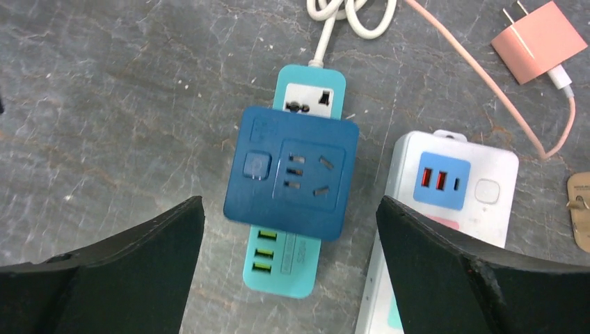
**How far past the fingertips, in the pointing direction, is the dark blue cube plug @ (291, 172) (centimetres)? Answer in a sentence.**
The dark blue cube plug @ (291, 172) lies ahead of the gripper tips, along the gripper axis, by 0.9 centimetres.

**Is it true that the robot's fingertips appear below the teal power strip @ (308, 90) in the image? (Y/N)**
Y.

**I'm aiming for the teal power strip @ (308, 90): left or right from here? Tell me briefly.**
The teal power strip @ (308, 90) lies to the gripper's right.

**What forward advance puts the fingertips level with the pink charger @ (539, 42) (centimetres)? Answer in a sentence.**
In the gripper's forward direction, the gap from the tips to the pink charger @ (539, 42) measures 12.2 centimetres.

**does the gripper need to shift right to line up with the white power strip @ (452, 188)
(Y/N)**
Y

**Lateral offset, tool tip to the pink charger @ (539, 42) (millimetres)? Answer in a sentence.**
To line the gripper up with the pink charger @ (539, 42), it needs to move 177 millimetres to the right.

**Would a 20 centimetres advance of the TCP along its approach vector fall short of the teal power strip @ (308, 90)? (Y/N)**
N

